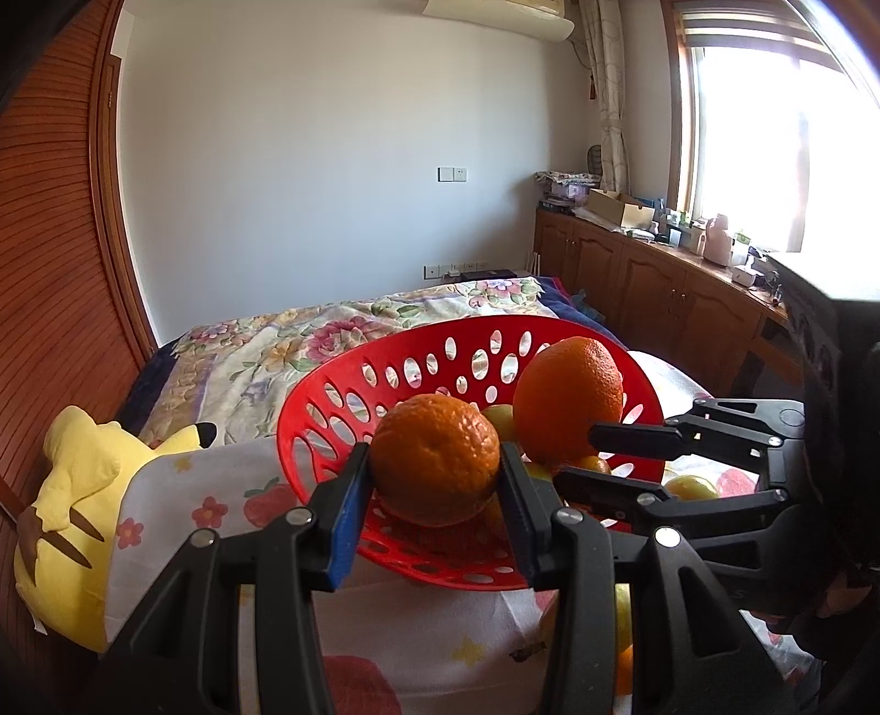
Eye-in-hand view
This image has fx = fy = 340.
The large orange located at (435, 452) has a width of 42 mm.
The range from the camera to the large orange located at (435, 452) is 99 mm.
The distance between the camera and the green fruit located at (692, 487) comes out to 190 mm.
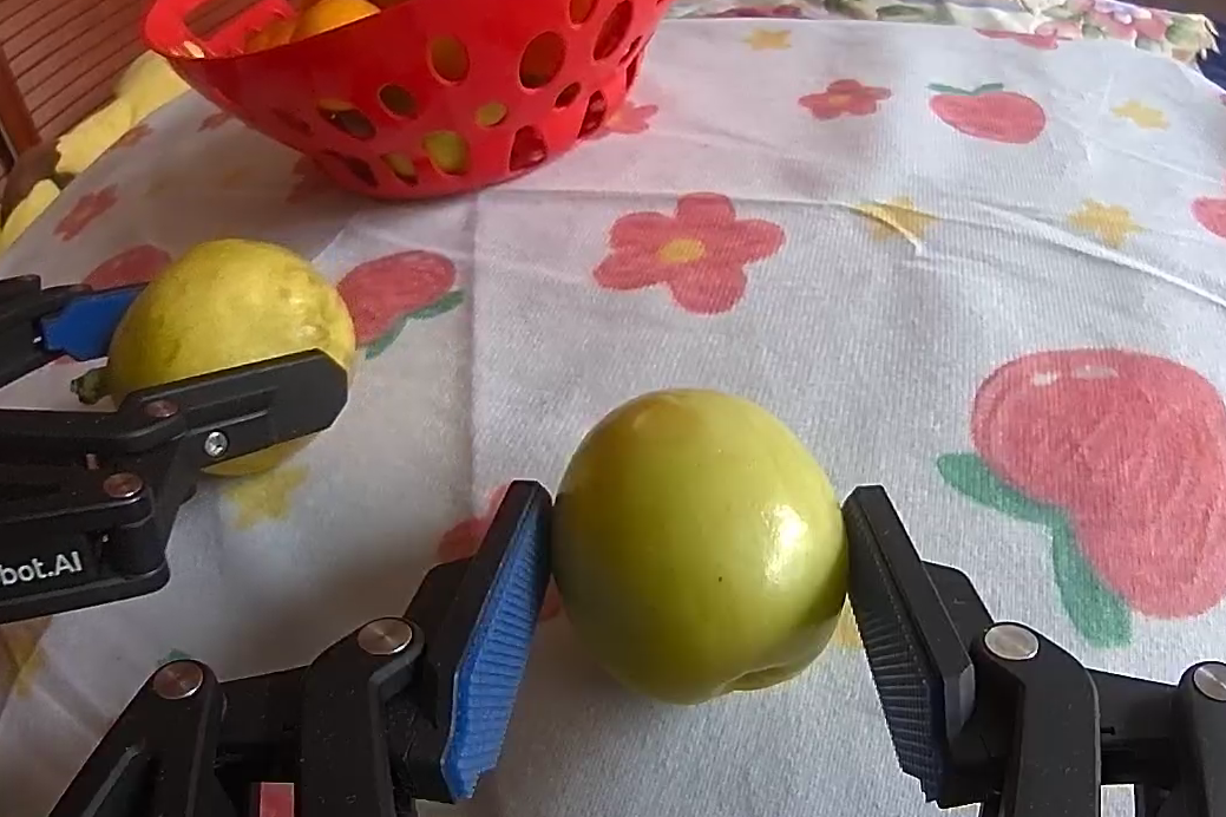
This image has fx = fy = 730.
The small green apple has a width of 46 mm.
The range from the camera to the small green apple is 98 mm.
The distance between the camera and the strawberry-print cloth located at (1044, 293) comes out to 190 mm.
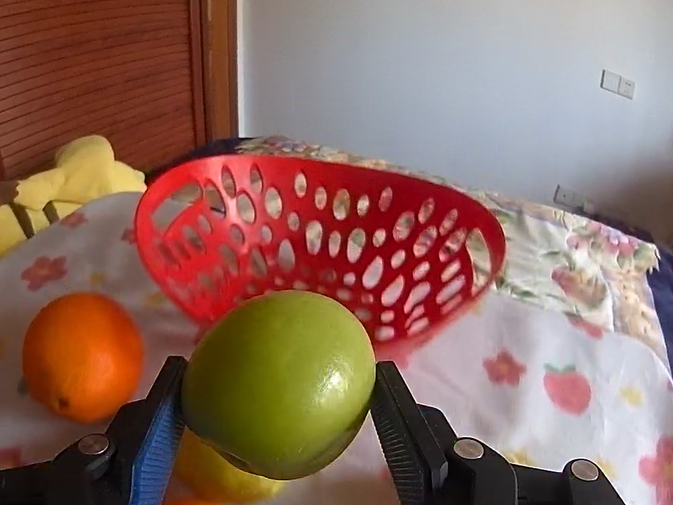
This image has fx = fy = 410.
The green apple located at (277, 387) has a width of 46 mm.
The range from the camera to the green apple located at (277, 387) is 91 mm.
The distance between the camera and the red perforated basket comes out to 330 mm.
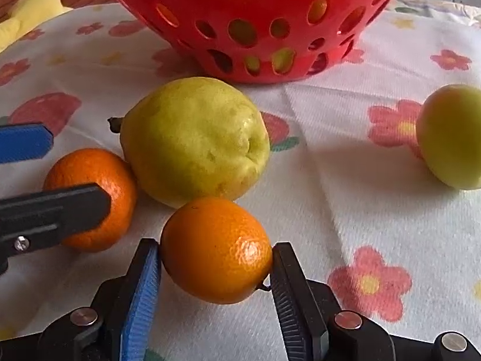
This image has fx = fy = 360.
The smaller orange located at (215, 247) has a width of 36 mm.
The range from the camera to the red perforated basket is 185 mm.
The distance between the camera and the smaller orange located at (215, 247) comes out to 107 mm.
